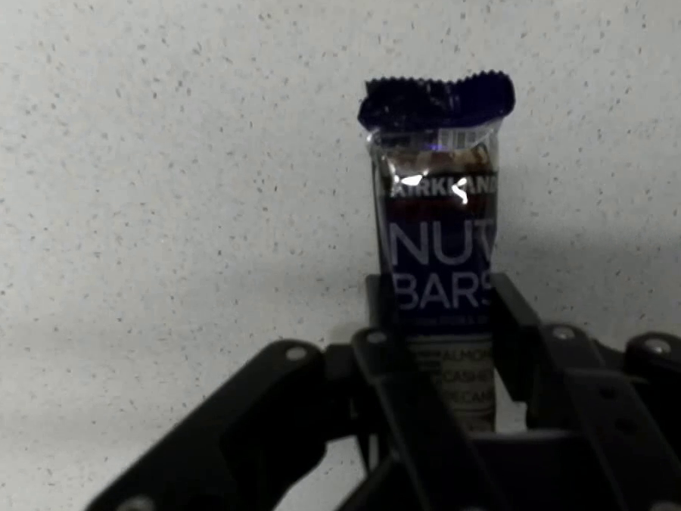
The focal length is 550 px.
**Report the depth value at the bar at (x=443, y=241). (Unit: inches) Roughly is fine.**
6 inches

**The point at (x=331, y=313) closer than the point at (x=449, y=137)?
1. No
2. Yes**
1. No

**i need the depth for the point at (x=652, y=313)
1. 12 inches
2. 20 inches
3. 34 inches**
1. 12 inches

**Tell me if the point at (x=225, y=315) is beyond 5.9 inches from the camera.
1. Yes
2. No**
1. Yes

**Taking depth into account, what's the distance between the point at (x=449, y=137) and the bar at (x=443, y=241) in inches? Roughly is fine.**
1 inch

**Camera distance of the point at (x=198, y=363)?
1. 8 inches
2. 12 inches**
2. 12 inches

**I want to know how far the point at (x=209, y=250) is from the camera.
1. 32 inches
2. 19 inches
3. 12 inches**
3. 12 inches

